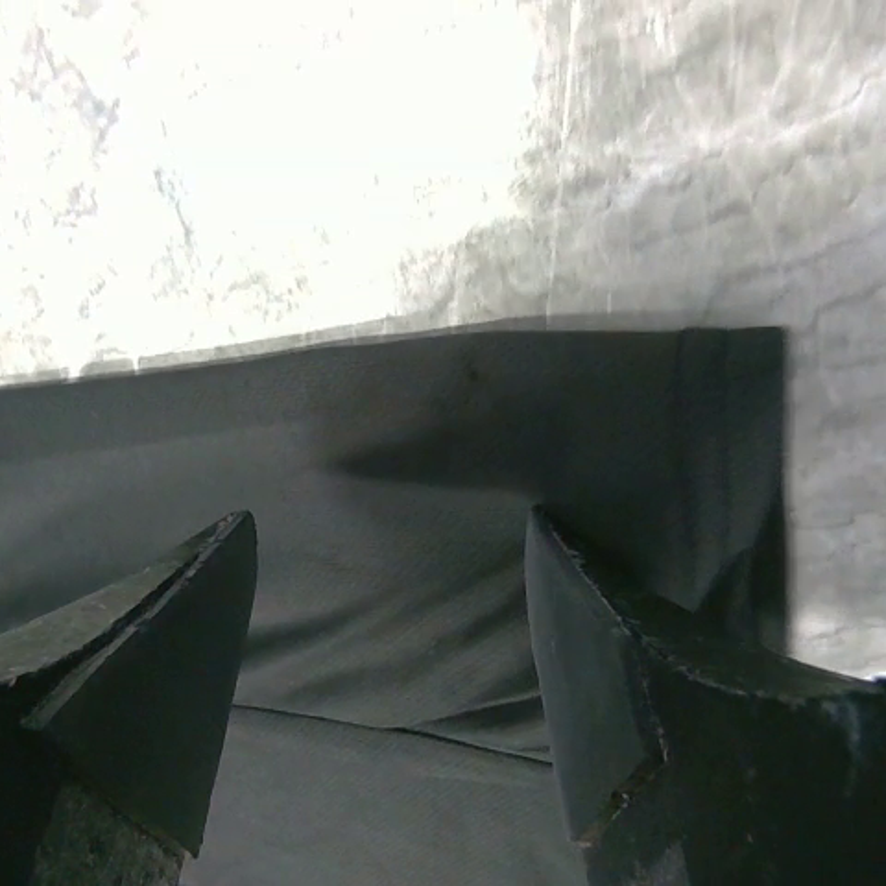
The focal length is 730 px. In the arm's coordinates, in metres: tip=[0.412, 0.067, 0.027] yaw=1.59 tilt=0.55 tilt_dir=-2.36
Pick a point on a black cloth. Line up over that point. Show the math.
Black cloth: at (388, 462)
Spot straight below the gripper: (410, 501)
Error right in the picture ≈ -0.005 m
Error up in the picture ≈ 0.009 m
Picture right, in the arm's axes = (cos(yaw), sin(yaw)) = (cos(1.59), sin(1.59)) = (-0.019, 1.000)
Picture up, in the arm's axes = (-sin(yaw), cos(yaw)) = (-1.000, -0.019)
Move = error right · picture right + error up · picture up = -0.005 · (-0.019, 1.000) + 0.009 · (-1.000, -0.019) = (-0.009, -0.005) m
Target = tip + move = (0.412, 0.067) + (-0.009, -0.005) = (0.403, 0.062) m
Length of the move = √((-0.009)² + (-0.005)²) = 0.010 m
Lined up before moving (within 0.02 m)? 0.010 < 0.02, so yes
